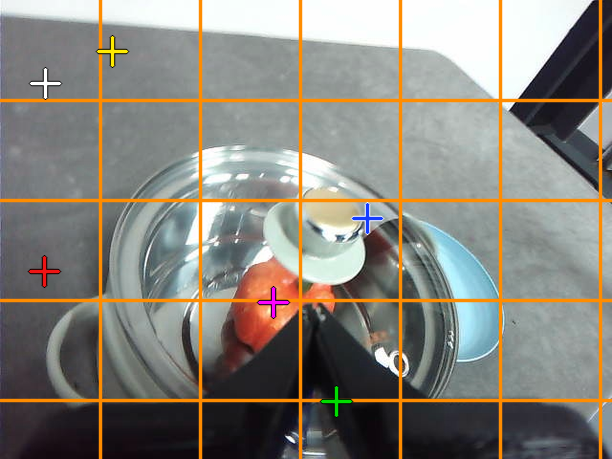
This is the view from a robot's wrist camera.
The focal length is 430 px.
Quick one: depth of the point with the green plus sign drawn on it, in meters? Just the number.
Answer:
0.087
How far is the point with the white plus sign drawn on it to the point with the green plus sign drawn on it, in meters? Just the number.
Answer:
0.606
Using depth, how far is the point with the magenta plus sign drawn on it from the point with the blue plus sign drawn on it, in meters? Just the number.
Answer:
0.121
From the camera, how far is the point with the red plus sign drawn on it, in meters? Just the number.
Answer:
0.382
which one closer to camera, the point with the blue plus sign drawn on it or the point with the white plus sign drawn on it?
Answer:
point with the blue plus sign drawn on it
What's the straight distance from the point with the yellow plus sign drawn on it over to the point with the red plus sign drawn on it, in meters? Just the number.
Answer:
0.390
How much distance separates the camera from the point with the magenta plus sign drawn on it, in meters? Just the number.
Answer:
0.315
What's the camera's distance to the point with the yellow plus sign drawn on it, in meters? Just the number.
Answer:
0.631
